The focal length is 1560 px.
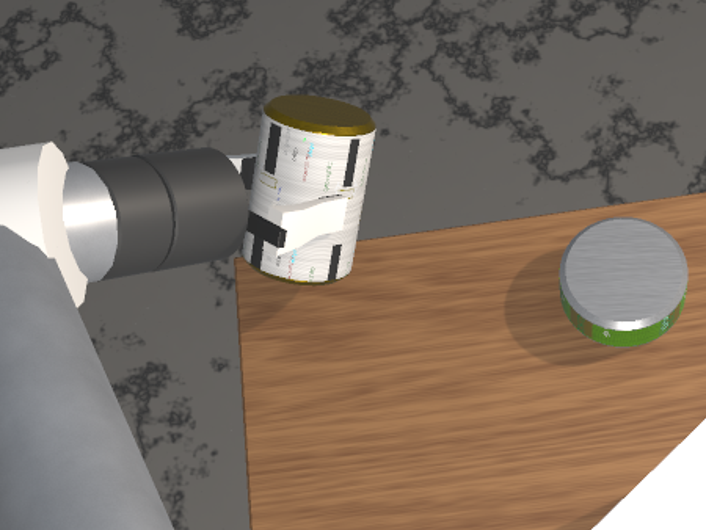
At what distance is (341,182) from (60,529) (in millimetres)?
403

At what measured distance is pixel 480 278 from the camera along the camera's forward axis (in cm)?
107.8

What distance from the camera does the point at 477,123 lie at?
2.05 meters

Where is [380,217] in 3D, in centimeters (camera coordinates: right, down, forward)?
(3.5, -6.1, 200.5)

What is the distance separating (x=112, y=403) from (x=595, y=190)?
4.357ft

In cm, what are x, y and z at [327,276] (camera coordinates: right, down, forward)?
(-1.7, 0.8, 102.7)

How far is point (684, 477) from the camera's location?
71.5 centimetres

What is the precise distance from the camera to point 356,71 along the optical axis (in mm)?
2115

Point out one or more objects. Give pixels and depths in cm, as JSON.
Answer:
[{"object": "can", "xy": [309, 170], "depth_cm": 99.3}]

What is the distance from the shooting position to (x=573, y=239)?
3.432ft

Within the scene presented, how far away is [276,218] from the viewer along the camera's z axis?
3.114ft

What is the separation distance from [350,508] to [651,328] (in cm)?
23.0

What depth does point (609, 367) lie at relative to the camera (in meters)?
1.03

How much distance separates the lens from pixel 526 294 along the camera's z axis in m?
1.07
